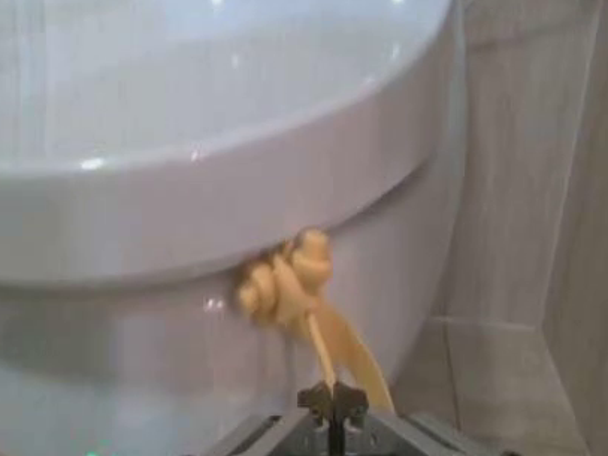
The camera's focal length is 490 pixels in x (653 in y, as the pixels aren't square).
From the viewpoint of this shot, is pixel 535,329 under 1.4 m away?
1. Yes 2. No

1

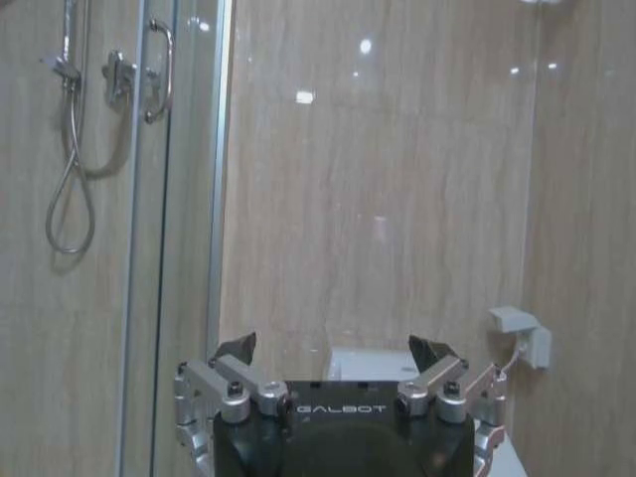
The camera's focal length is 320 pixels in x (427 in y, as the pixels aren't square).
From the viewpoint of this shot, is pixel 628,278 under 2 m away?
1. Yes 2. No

1

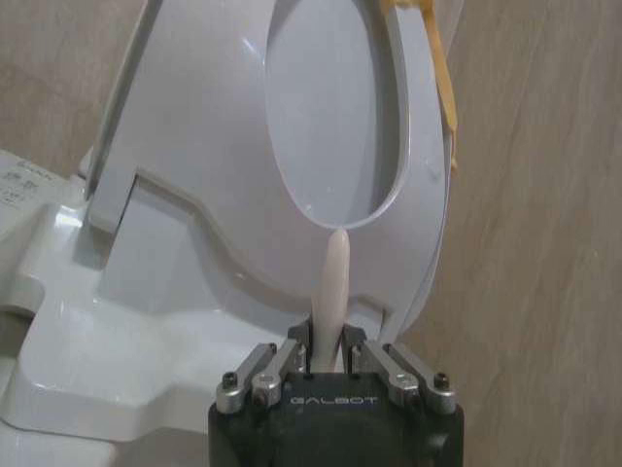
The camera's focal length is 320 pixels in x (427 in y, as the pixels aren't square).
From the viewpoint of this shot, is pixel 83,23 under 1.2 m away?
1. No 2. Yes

2

